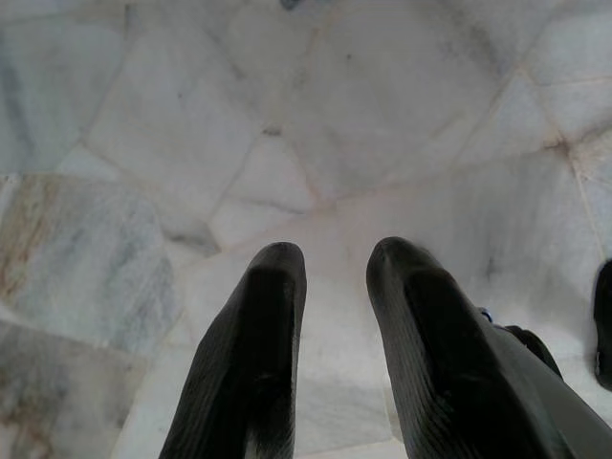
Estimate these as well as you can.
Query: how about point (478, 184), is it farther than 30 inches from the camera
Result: No.
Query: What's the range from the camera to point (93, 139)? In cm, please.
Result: About 82.5 centimeters.
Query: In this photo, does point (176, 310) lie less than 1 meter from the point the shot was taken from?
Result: Yes.
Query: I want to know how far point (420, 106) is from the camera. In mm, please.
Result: About 646 millimeters.
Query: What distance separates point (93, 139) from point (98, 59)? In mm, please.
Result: About 174 millimeters.
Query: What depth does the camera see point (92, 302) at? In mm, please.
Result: About 801 millimeters.
